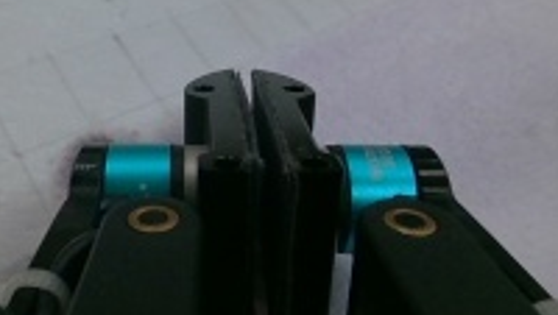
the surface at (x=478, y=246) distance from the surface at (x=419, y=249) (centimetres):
0.7
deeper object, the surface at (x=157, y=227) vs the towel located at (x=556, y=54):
towel located at (x=556, y=54)
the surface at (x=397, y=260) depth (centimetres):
6.9
